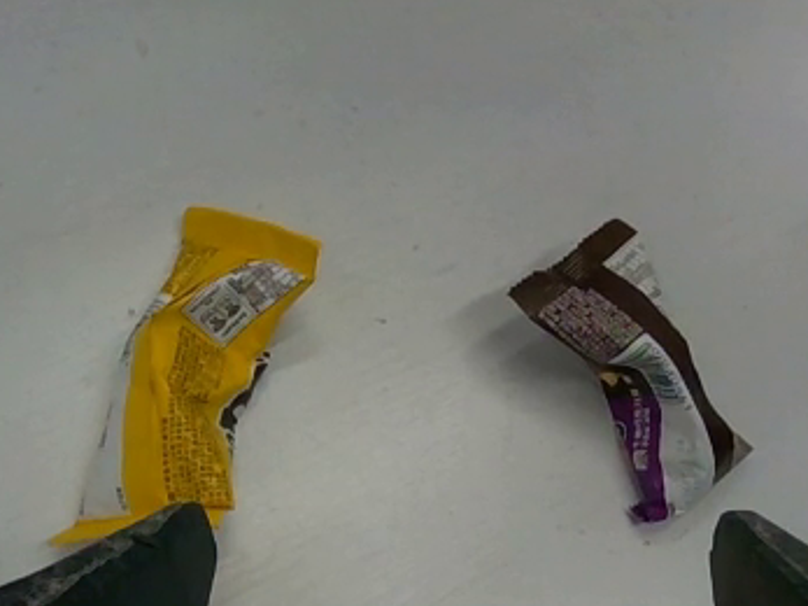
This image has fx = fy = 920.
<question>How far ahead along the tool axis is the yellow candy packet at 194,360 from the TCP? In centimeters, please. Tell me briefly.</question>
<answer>13.5 cm from the fingertips.</answer>
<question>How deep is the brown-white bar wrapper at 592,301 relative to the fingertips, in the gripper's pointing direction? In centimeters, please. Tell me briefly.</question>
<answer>Something like 17.7 cm.</answer>
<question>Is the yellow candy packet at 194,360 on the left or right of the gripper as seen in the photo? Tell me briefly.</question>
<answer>left</answer>
